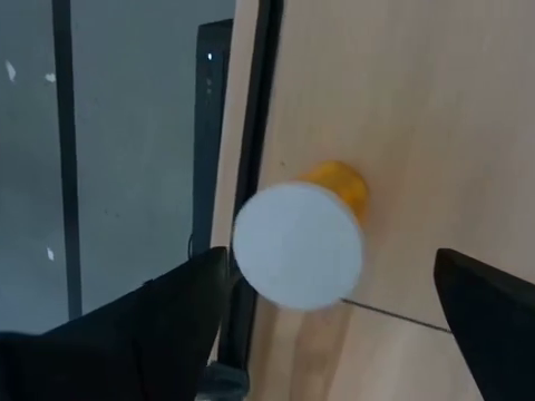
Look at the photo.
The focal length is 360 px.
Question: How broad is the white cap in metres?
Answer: 0.043

